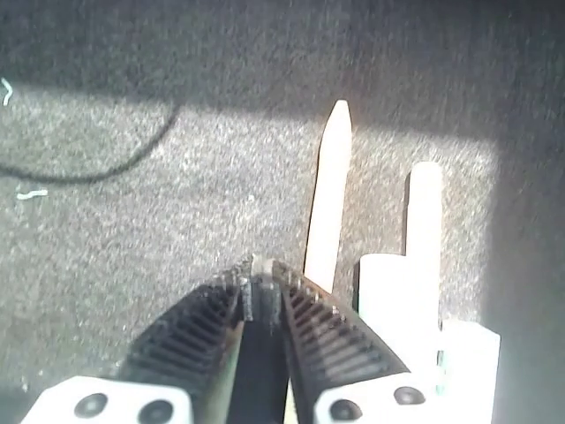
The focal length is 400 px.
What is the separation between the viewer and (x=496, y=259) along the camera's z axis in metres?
0.169

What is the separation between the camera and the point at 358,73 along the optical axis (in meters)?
0.164

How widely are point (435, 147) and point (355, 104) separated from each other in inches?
1.50

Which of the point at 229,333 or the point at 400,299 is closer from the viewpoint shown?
the point at 229,333

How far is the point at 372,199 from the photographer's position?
0.164m

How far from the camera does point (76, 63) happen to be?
155 mm

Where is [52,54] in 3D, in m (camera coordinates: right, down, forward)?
(-0.094, -0.061, 0.155)

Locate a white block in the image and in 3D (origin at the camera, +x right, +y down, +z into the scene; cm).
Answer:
(396, 296), at (4.2, 3.5, 16.4)

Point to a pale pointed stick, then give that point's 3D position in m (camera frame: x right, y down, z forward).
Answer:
(327, 202), at (0.013, -0.004, 0.160)

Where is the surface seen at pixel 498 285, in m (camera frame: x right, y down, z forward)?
(0.086, 0.031, 0.169)

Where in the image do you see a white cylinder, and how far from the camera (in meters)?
(425, 212), 0.166 meters

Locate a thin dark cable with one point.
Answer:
(92, 178)

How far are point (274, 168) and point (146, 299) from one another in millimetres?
72

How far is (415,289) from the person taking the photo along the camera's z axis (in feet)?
0.541

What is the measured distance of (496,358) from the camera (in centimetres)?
16.7

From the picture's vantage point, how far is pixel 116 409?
0.072 metres

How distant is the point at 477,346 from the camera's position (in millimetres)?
166

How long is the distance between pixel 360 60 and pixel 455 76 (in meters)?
0.041

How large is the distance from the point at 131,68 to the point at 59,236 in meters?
0.071
